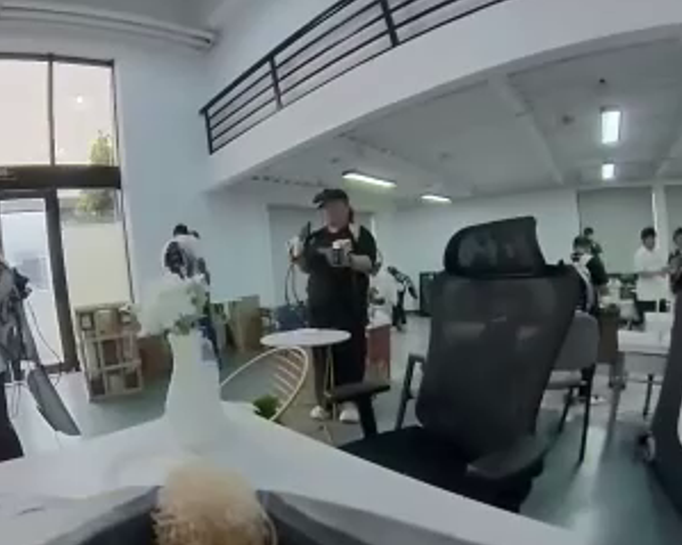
### Determine whether the spot at pixel column 313, row 181 is located at a distance greater than 10 m from the camera. (Y/N)
N

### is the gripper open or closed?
it's not clear, since the jaws can't be made out well at the bottom edge.

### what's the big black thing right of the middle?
a mesh office chair with a headrest

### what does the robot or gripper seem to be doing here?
it's hard to tell, but it seems to be handling or reaching for a tan, bristly-looking thing at the table.

